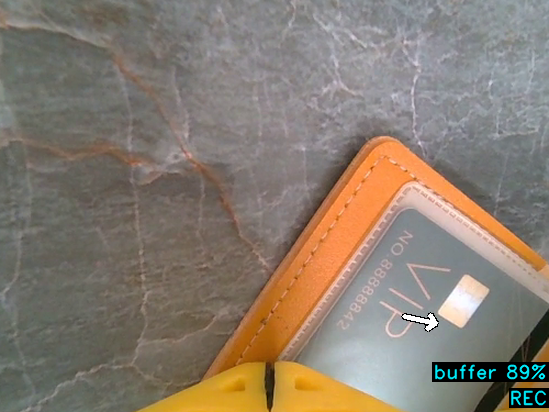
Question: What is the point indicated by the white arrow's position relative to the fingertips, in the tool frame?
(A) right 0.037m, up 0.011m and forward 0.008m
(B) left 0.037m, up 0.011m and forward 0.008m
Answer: (A)

